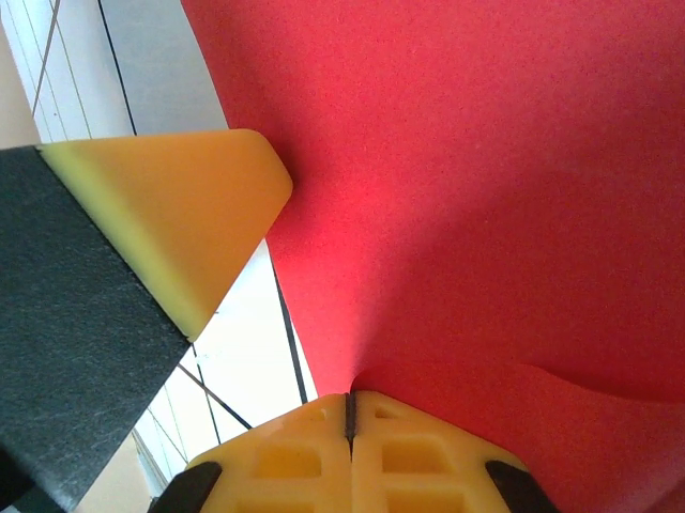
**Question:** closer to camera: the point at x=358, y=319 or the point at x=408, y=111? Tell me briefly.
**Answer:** I'd say the point at x=408, y=111.

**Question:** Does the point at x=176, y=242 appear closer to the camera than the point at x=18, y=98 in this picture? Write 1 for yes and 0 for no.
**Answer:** 1

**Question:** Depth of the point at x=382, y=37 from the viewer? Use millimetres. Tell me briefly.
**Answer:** Roughly 63 mm from the viewpoint.

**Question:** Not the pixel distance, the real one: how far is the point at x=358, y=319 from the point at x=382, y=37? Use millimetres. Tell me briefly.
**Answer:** Around 52 mm.

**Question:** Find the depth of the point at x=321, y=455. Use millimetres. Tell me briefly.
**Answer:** Approximately 68 mm.

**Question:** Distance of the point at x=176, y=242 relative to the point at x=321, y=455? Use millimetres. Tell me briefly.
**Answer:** Looks like 41 mm.

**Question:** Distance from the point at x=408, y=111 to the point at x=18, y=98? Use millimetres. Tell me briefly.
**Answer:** It comes to 599 mm.

